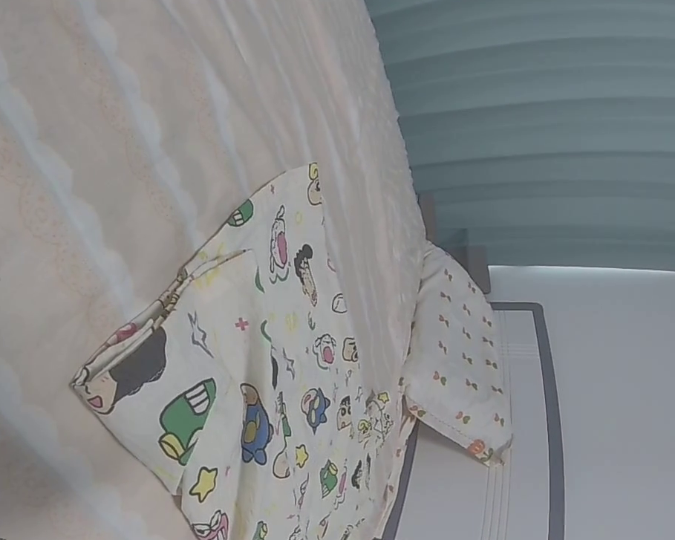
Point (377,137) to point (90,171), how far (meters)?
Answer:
0.741
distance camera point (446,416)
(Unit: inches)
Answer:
38.8
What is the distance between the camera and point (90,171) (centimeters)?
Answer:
15.8
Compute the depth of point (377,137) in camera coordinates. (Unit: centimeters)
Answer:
83.6
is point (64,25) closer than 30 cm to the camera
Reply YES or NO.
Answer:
YES
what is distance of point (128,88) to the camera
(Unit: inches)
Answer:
7.4
